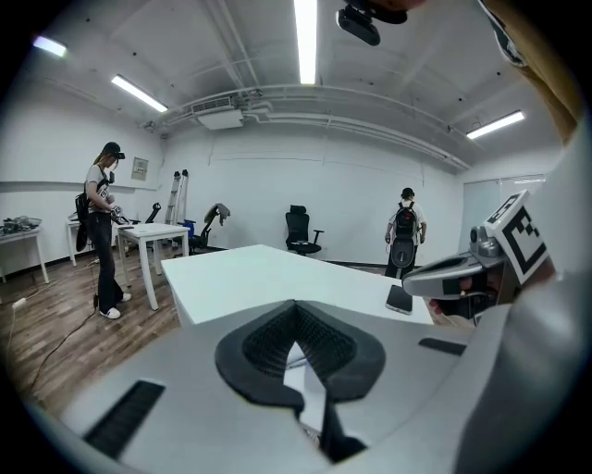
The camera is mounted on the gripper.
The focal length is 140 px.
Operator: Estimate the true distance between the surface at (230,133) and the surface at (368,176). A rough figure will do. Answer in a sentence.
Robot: The direct distance between the surface at (230,133) and the surface at (368,176) works out to 3.3 metres.
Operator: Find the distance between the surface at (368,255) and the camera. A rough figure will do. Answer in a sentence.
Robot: The distance between the camera and the surface at (368,255) comes out to 2.9 metres.
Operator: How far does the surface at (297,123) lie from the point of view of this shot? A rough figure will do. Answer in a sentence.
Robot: Relative to the camera, the surface at (297,123) sits at a depth of 2.6 metres.
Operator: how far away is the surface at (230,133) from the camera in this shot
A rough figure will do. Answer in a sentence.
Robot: Measured from the camera, the surface at (230,133) is 2.7 metres away.
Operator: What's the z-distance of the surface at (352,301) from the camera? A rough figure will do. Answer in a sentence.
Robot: Seen from the camera, the surface at (352,301) lies at a depth of 0.4 metres.
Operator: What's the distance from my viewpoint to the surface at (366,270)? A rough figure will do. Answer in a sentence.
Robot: By my estimate, the surface at (366,270) is 2.8 metres from the camera.
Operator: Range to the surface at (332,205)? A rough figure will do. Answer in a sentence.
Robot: The surface at (332,205) appears at a camera distance of 2.8 metres.
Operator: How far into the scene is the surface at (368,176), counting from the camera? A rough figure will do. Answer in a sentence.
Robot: Looking through the camera, the surface at (368,176) is about 2.7 metres away.
